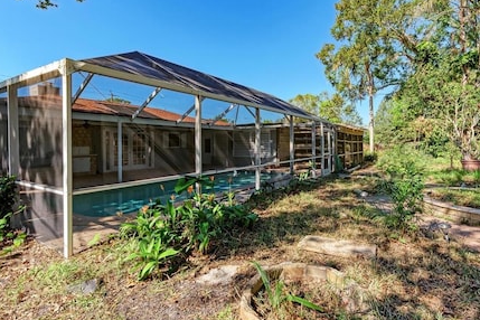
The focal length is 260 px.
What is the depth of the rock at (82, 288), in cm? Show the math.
Edge pixels: (69, 291), (101, 281)
True size ≈ 33.4 cm
Size in pixels = sqrt((101 - 69)^2 + (291 - 281)^2) = 34 px
Distance from the camera = focal length * true size / size in pixels = 260 * 33.4 / 34 = 255.4 cm
